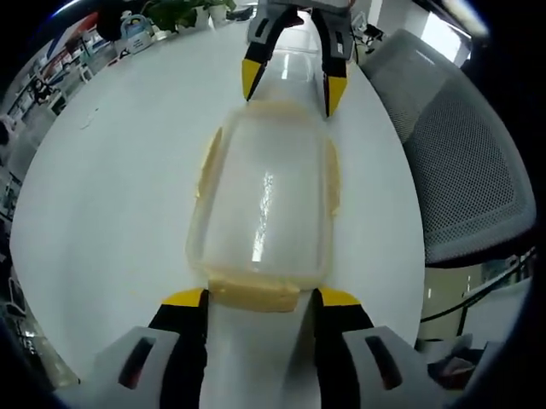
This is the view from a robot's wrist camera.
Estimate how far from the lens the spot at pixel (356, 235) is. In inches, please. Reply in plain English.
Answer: From the lens, the spot at pixel (356, 235) is about 5.3 inches away.
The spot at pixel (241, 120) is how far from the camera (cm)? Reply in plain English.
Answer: The z-distance from the camera to the spot at pixel (241, 120) is 17.9 centimetres.
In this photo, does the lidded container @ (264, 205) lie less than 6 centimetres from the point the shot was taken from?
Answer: No.
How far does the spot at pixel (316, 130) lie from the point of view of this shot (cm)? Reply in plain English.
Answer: Seen from the camera, the spot at pixel (316, 130) lies at a depth of 17.6 centimetres.
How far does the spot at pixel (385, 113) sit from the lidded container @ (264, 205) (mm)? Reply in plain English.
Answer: The lidded container @ (264, 205) and the spot at pixel (385, 113) are 235 millimetres apart.
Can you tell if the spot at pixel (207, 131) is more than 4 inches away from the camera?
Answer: Yes.
